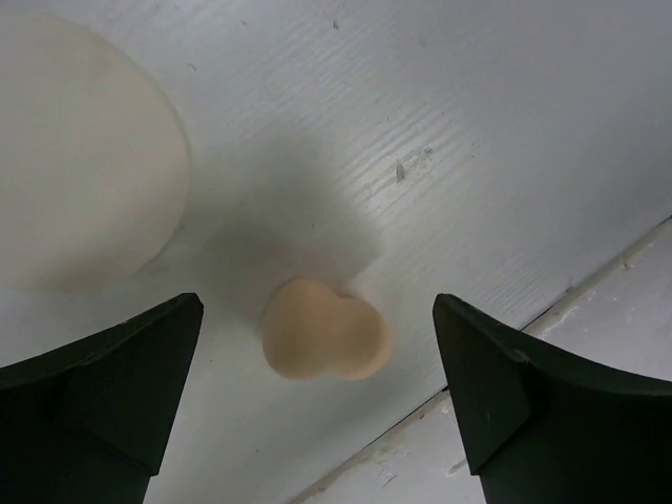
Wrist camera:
Q: Suppose two copies of the cream round puff slid sideways at the same speed in opposite directions. Which way, right or left, is the one that exits the photo first going?
A: Left.
Q: In a mirror-image copy of this photo, is the peach egg-shaped sponge to the left or right of the cream round puff?
A: Left.
